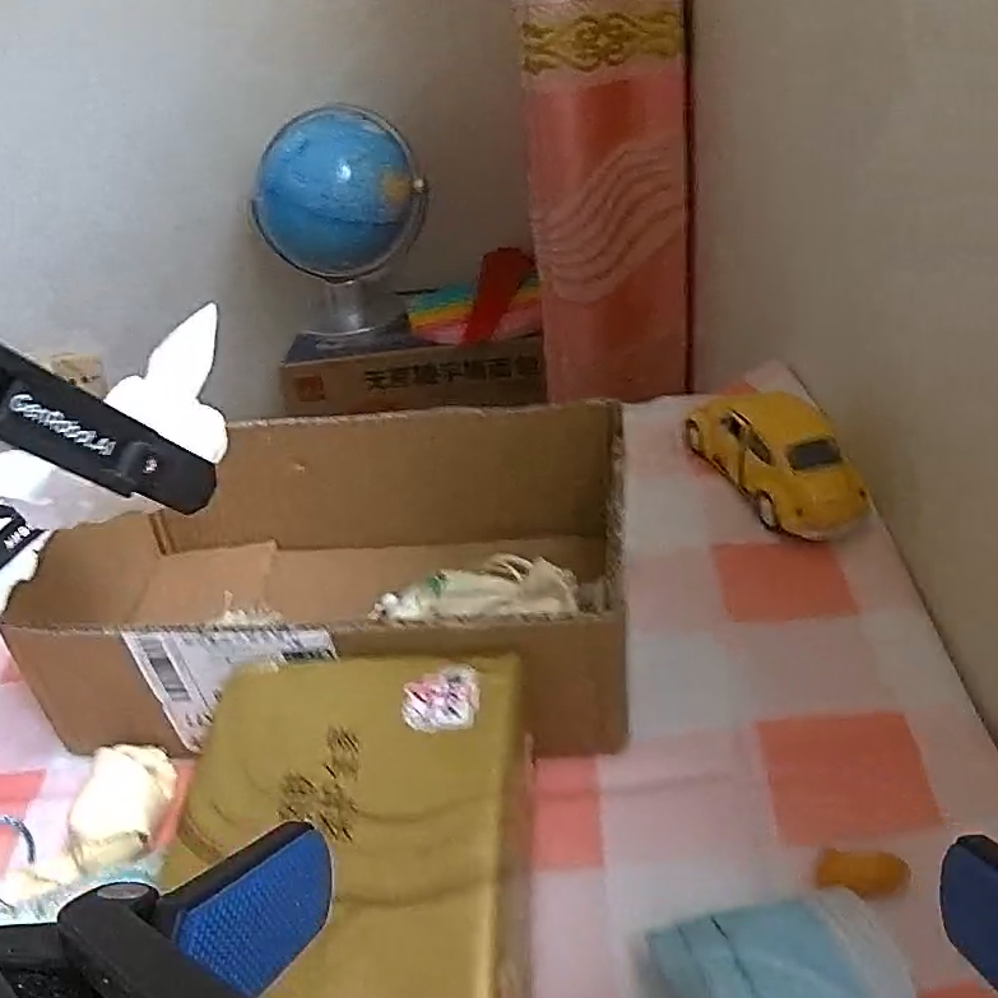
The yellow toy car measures 5.2 cm across.
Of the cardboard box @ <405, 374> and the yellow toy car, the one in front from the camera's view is the yellow toy car.
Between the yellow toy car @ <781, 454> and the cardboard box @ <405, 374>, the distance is 77.1 cm.
